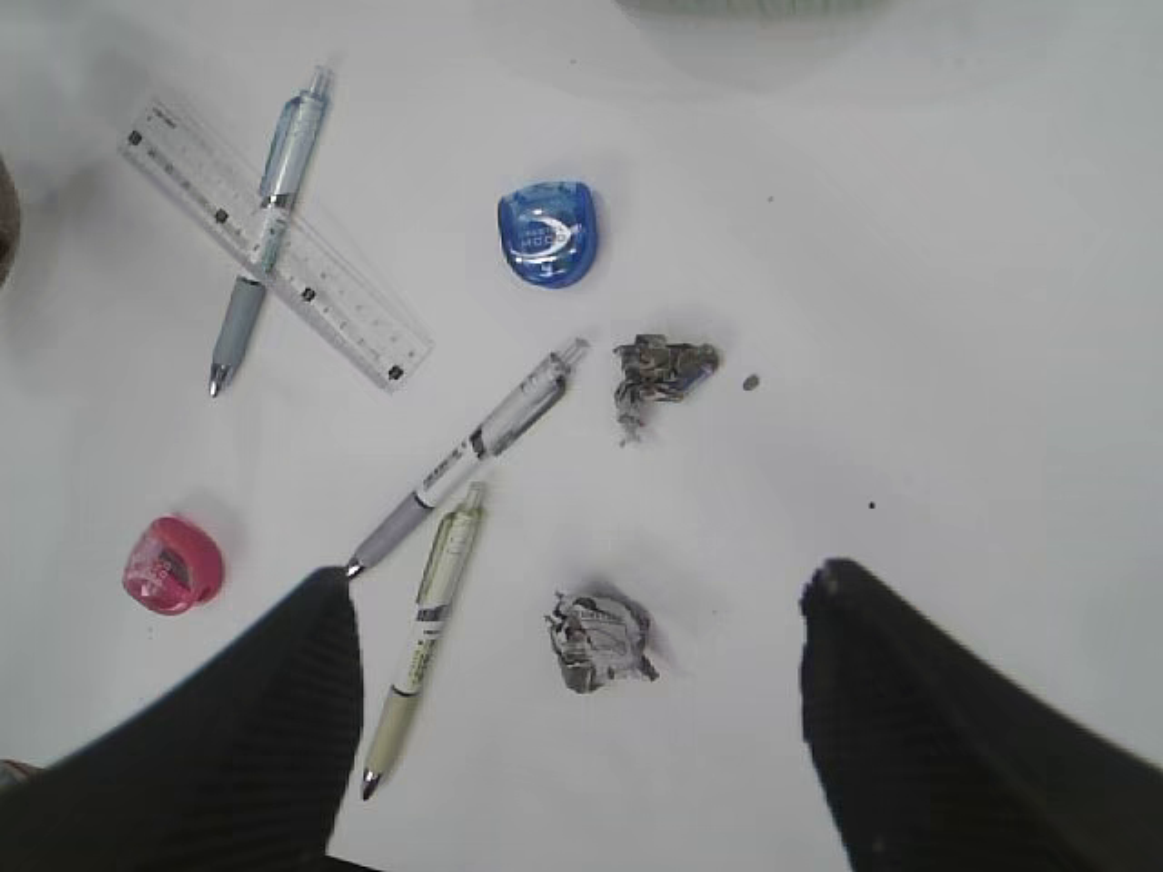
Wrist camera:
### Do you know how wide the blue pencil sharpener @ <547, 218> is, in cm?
About 3.7 cm, judging by the image.

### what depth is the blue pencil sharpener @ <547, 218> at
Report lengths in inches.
The camera is 13.5 in from the blue pencil sharpener @ <547, 218>.

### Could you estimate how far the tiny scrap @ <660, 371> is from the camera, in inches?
Roughly 13.2 in.

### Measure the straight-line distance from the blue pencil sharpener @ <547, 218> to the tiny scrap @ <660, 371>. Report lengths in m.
~0.073 m

